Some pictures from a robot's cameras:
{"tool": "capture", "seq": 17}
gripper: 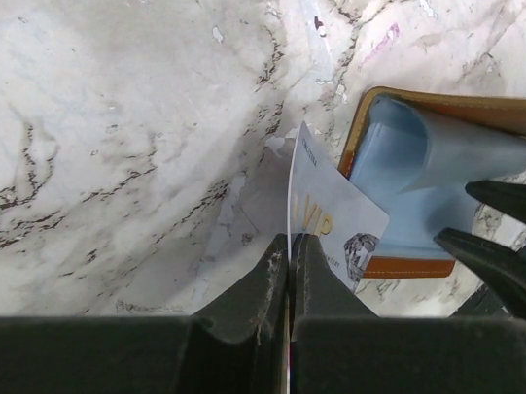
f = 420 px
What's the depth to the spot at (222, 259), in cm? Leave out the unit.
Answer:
16.4
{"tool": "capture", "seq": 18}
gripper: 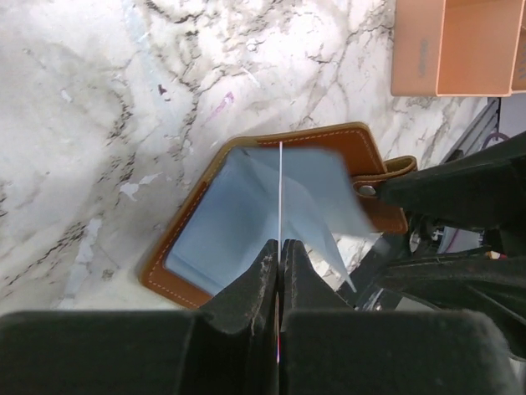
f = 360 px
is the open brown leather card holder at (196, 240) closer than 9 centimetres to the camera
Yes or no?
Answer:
No
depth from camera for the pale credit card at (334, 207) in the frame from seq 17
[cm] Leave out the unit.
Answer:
17.1
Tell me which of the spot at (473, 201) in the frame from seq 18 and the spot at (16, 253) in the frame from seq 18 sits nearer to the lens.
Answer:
spot at (16, 253) in the frame from seq 18
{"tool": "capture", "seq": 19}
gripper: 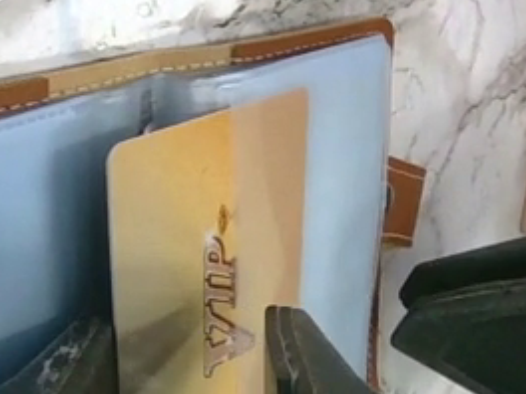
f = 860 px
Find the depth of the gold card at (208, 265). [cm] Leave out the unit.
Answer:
15.2
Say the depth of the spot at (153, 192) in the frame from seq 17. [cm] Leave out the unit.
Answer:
14.2
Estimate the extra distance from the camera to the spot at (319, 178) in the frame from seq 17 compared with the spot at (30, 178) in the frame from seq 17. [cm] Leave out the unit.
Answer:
3.5
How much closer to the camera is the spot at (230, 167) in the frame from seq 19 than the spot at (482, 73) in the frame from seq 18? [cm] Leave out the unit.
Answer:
15.8
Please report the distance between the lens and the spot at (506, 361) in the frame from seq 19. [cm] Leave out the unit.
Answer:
21.0
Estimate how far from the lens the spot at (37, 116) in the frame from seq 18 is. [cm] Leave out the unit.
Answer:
13.7
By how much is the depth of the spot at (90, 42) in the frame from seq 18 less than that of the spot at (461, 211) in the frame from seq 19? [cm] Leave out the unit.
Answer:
14.8
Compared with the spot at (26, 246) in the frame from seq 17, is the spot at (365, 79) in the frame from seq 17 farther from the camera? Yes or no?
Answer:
Yes
